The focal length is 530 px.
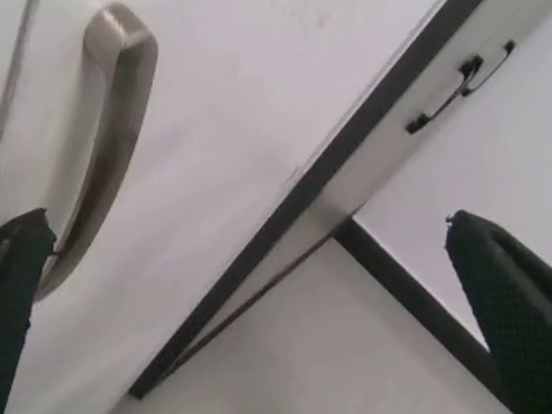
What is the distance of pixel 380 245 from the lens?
4.017ft

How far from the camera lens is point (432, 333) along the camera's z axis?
4.042 ft

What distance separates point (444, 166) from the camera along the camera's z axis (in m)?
1.11

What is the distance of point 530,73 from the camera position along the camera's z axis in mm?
993

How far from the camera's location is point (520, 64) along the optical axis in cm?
99.6

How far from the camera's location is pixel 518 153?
104.1 cm

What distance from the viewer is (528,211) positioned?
3.495 feet
